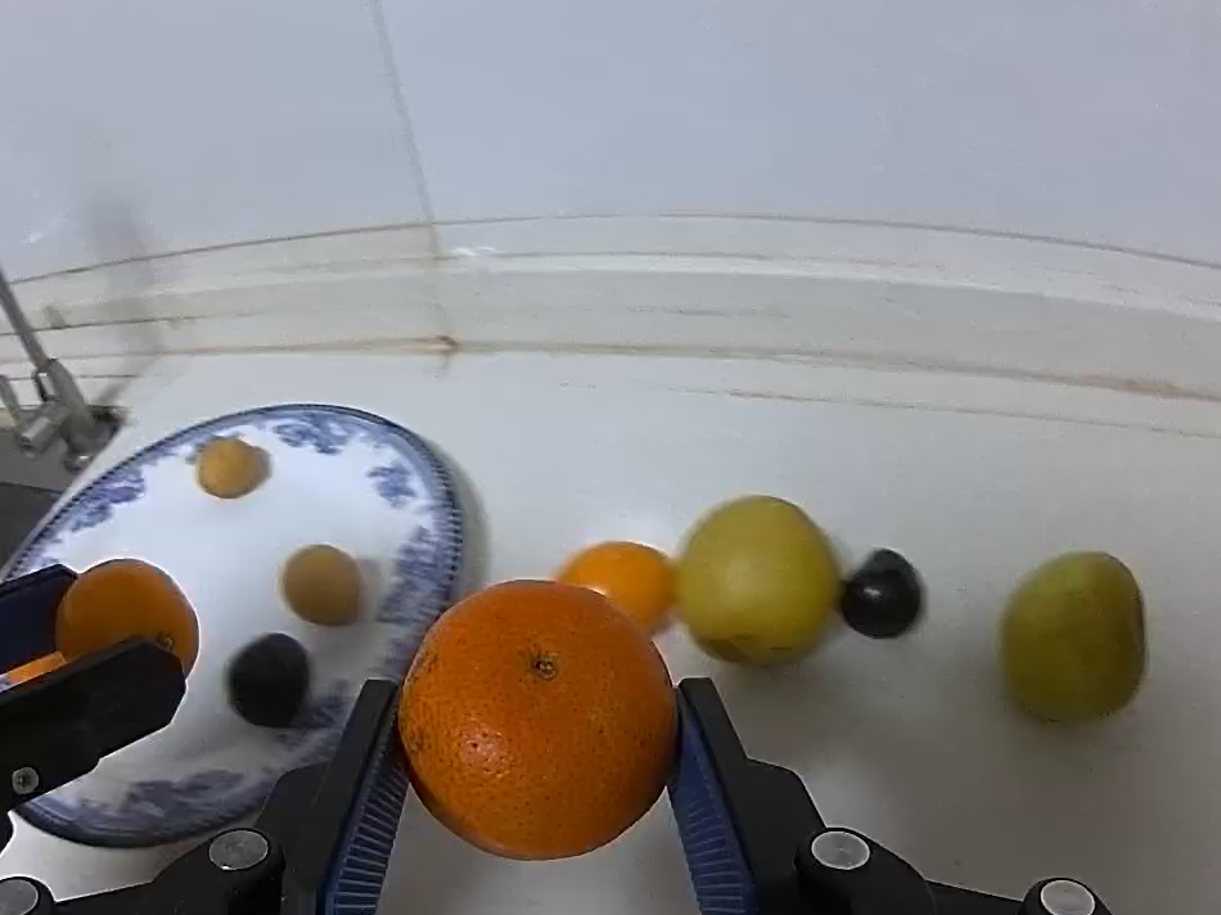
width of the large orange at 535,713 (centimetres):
4
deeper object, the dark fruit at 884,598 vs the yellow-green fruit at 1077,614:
dark fruit
